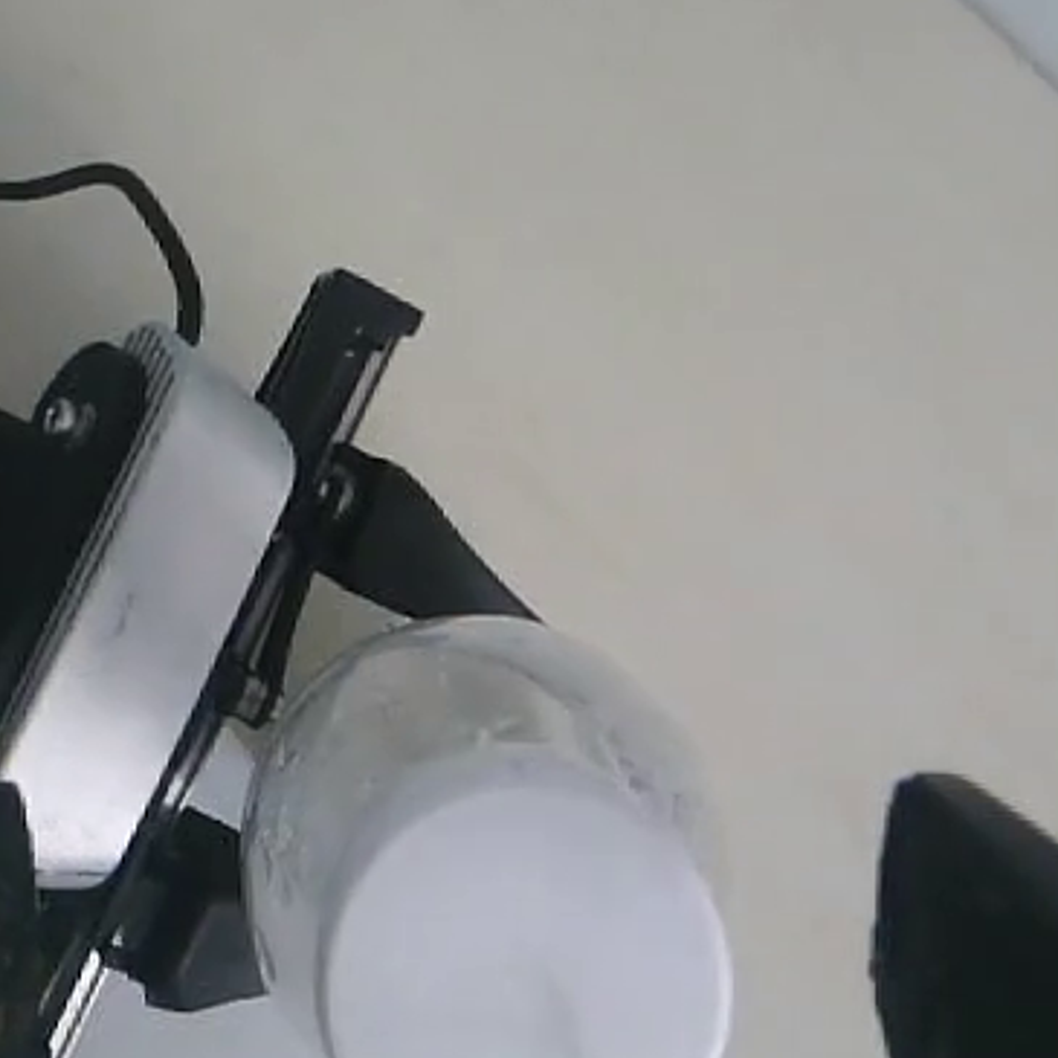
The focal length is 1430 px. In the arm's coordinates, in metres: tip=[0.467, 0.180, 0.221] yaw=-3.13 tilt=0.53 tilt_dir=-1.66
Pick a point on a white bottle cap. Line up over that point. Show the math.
White bottle cap: pixel (482, 1007)
Spot straight below the gripper: (444, 862)
Gap right in the picture ≈ 0.004 m
Gap up in the picture ≈ -0.014 m
Picture right, in the arm's axes = (cos(yaw), sin(yaw)) = (cos(-3.13), sin(-3.13)) = (-1.000, -0.012)
Picture up, in the arm's axes = (-sin(yaw), cos(yaw)) = (0.012, -1.000)
Move = gap right · picture right + gap up · picture up = 0.004 · (-1.000, -0.012) + (-0.014) · (0.012, -1.000) = (-0.004, 0.014) m
Target = tip + move = (0.467, 0.180) + (-0.004, 0.014) = (0.463, 0.194) m
Distance to move = √((-0.004)² + 0.014²) = 0.015 m
Already lined up (within 0.02 m)? 0.015 < 0.02, so yes
